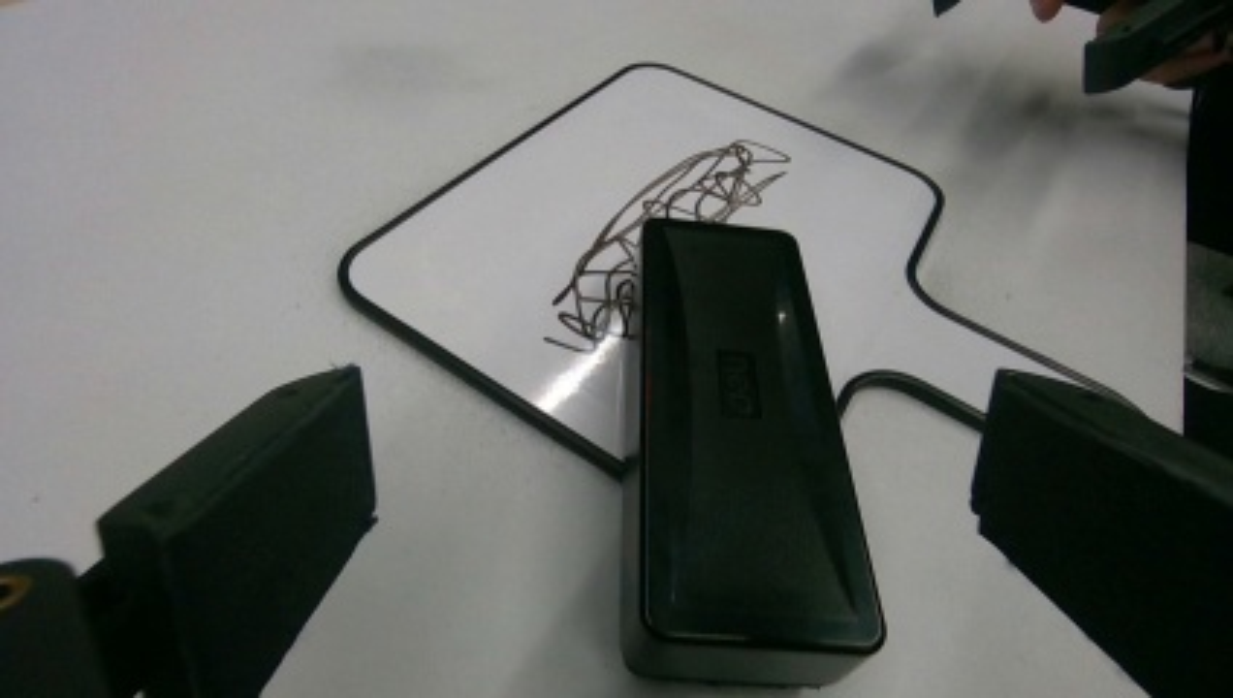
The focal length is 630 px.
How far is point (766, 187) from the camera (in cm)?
26.2
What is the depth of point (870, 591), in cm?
13.1
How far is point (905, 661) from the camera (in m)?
0.151
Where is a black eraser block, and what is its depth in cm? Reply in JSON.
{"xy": [751, 609], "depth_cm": 12.6}
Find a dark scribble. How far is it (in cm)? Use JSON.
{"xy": [708, 187], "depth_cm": 25.7}
